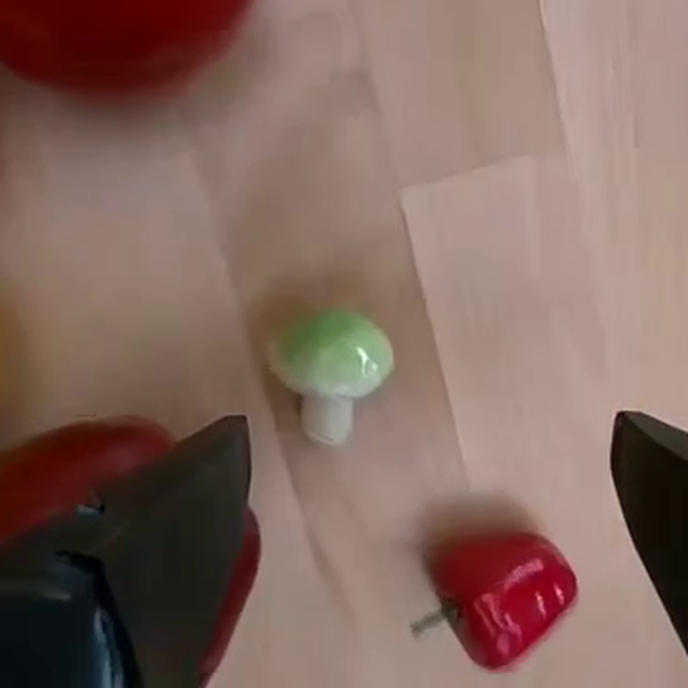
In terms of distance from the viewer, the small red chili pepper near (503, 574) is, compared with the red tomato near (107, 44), farther.
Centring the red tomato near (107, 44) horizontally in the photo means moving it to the right.
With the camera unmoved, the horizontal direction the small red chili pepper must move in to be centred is left.
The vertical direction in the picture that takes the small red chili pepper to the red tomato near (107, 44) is up.
